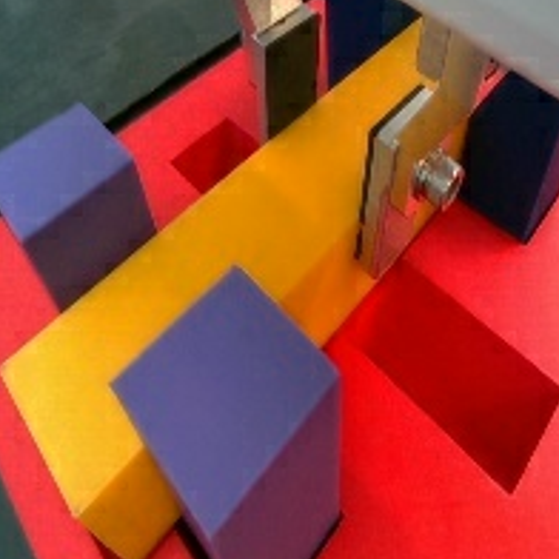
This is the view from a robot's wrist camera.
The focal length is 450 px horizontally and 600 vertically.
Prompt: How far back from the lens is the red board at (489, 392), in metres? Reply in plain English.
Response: Somewhere near 0.16 m.

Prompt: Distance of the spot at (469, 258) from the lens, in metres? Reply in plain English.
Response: I'd estimate 0.16 m.

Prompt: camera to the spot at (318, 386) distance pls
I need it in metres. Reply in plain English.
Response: I'd say 0.08 m.

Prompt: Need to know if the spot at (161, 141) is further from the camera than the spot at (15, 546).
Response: Yes

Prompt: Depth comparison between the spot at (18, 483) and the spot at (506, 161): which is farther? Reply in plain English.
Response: The spot at (506, 161) is deeper.

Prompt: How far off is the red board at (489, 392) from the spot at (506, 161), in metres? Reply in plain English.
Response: They're about 0.06 m apart.

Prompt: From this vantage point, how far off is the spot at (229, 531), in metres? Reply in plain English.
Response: About 0.07 m.

